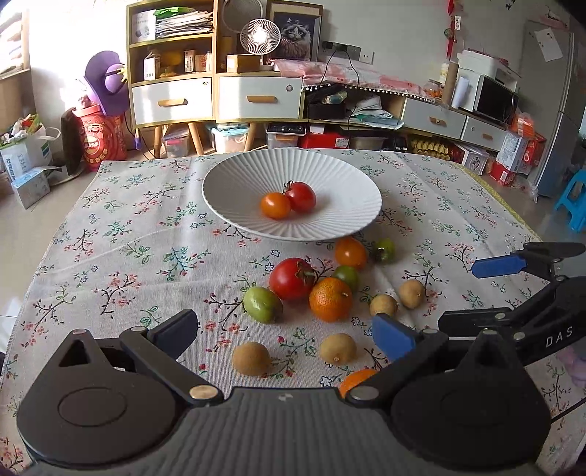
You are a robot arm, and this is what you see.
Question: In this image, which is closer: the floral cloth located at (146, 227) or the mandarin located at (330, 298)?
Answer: The mandarin.

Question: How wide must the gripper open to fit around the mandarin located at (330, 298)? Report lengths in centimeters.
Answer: 3.0 centimeters.

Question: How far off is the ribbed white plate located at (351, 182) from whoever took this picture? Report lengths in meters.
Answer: 0.293 meters.

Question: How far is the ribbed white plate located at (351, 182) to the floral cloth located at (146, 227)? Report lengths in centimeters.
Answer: 22.5 centimeters.

